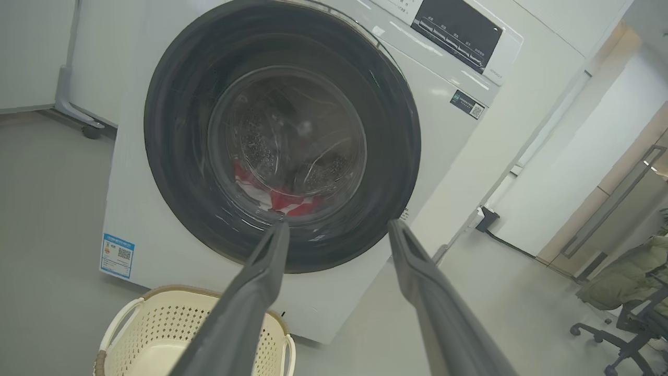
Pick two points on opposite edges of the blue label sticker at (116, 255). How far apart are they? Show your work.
True size ≈ 6.3 cm
Edge pixels: (101, 253), (132, 258)
Apparent size = sqrt((132 - 101)^2 + (258 - 253)^2) = 31 px
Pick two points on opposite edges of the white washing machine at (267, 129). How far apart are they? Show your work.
True size ≈ 54.6 cm
Edge pixels: (130, 86), (436, 184)
Apparent size = sqrt((436 - 130)^2 + (184 - 86)^2) = 321 px
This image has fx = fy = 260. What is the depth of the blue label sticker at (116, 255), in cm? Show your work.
Distance = focal length * true size / apparent size = 260 * 6.3 / 31 = 52.8 cm
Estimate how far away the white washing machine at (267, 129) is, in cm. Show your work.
Distance = focal length * true size / apparent size = 260 * 54.6 / 321 = 44.2 cm
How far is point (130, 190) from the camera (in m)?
0.456
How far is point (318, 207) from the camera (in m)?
0.510
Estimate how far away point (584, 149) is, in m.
2.483
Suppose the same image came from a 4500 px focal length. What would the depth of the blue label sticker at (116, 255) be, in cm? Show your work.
Distance = focal length * true size / apparent size = 4500 * 6.3 / 31 = 914.5 cm
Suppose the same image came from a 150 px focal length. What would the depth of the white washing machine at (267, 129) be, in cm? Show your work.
Distance = focal length * true size / apparent size = 150 * 54.6 / 321 = 25.5 cm
